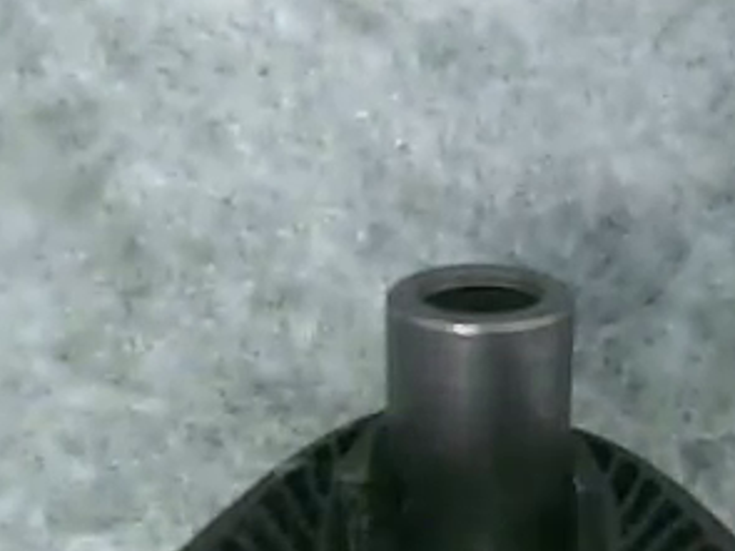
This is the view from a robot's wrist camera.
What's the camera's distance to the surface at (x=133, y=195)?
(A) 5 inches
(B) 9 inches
(A)
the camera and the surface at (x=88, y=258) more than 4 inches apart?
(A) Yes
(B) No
(A)
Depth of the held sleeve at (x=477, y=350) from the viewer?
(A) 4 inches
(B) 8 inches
(A)
